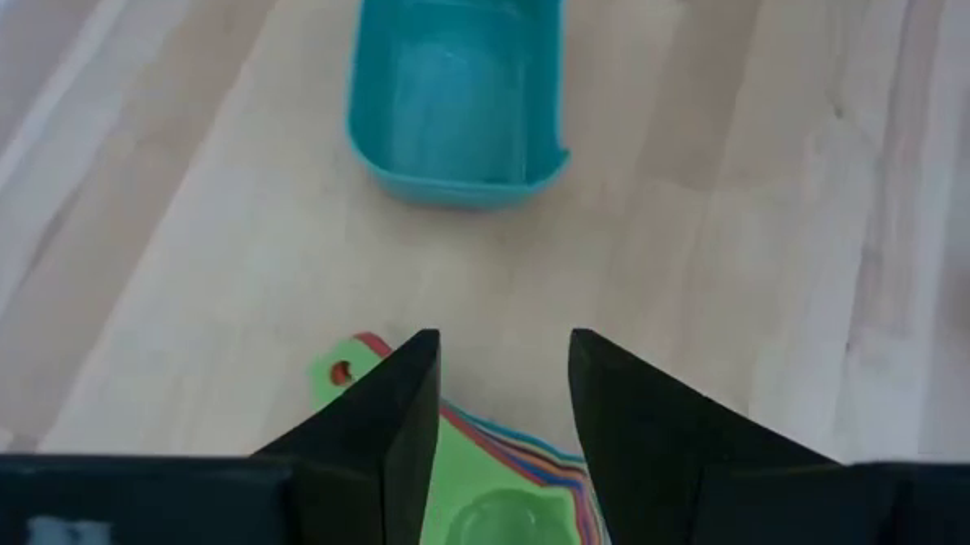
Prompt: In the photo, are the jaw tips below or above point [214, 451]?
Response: Above

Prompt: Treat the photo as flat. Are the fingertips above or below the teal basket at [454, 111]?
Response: Below

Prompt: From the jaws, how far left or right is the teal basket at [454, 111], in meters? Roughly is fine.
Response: Left 0.01 m

